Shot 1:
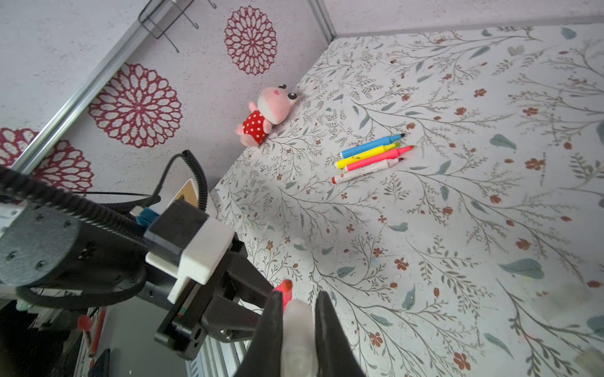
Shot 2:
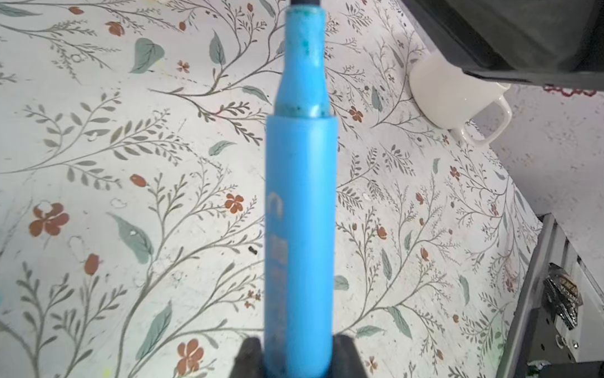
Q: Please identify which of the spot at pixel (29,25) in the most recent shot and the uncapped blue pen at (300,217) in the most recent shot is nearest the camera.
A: the uncapped blue pen at (300,217) in the most recent shot
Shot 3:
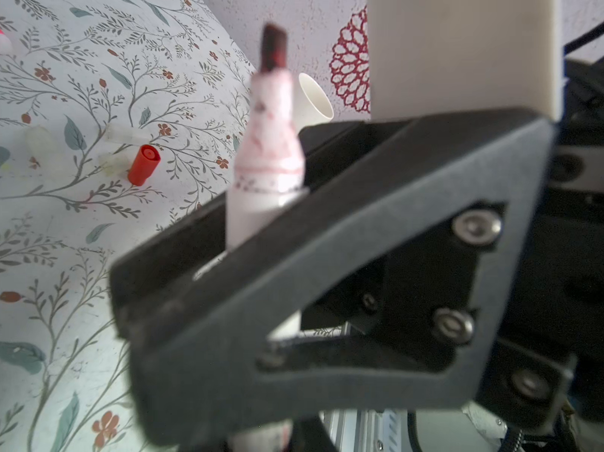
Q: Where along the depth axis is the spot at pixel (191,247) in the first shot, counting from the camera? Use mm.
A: 131 millimeters
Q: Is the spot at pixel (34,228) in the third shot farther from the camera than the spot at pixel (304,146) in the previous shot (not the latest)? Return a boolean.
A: true
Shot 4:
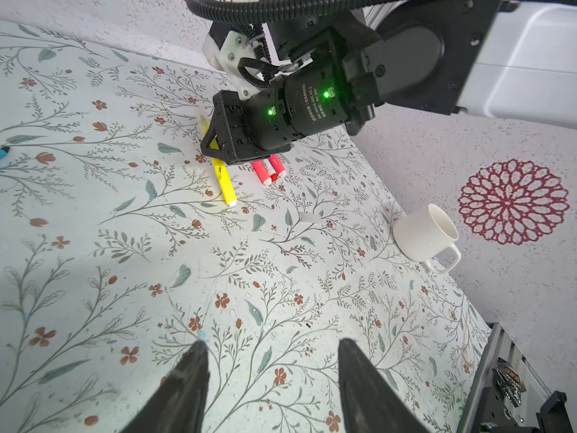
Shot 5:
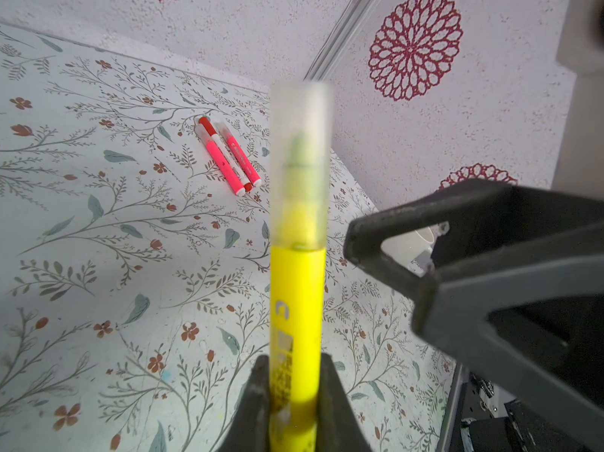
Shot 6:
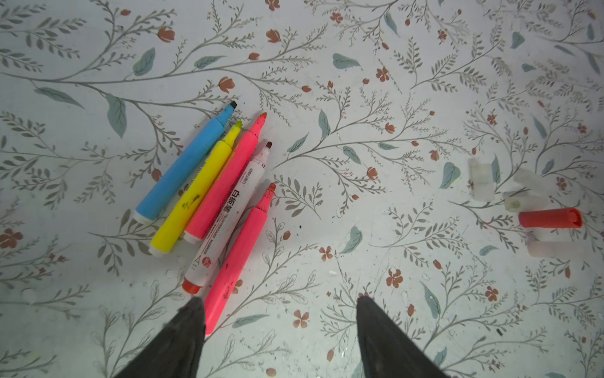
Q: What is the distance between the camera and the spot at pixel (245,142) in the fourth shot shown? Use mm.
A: 252 millimeters
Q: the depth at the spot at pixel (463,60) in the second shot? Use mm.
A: 137 millimeters
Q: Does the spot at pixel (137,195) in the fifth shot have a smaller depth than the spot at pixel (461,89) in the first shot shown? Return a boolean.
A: true
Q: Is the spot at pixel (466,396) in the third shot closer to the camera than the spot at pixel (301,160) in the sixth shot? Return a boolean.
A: true
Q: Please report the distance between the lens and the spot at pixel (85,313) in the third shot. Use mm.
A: 150 millimeters
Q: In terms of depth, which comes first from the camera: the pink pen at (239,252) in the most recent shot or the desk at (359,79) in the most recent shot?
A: the pink pen
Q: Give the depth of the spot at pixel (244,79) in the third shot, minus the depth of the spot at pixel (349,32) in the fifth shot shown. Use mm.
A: -238 millimeters
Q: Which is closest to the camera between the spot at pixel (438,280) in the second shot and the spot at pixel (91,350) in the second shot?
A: the spot at pixel (91,350) in the second shot
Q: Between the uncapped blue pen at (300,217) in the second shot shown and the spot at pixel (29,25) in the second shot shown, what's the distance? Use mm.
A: 236 millimeters
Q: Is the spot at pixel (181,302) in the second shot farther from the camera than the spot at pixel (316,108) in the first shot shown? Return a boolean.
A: false
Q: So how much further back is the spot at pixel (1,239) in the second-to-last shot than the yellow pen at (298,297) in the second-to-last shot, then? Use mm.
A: 130 millimeters
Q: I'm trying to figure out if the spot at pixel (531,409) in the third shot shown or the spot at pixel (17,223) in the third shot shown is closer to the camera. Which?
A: the spot at pixel (531,409) in the third shot shown
